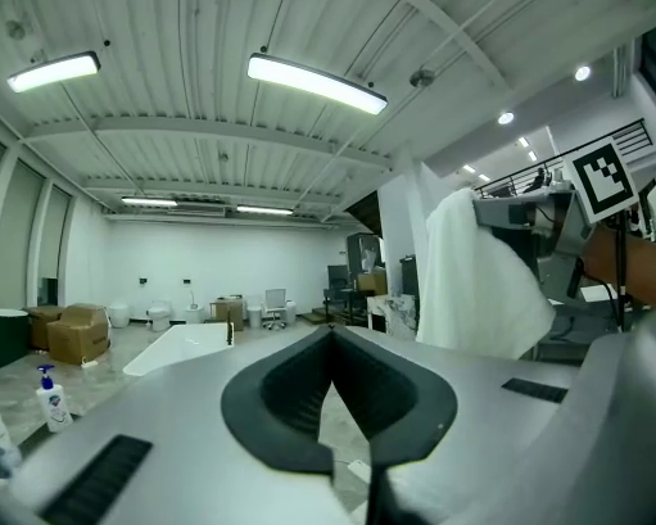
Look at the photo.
From the viewpoint of this photo, the spot at pixel (x=266, y=78) is 0.99 m away.
Comparing the spot at pixel (x=394, y=195) and the spot at pixel (x=249, y=297), the more distant object is the spot at pixel (x=249, y=297).
Looking through the camera, the spot at pixel (x=374, y=293) is about 3.26 m away.
Of the spot at pixel (x=417, y=231) and the spot at pixel (x=200, y=307), the shallower in depth is the spot at pixel (x=417, y=231).
The distance from the spot at pixel (x=417, y=231) to the spot at pixel (x=394, y=195) is 1.18 m.
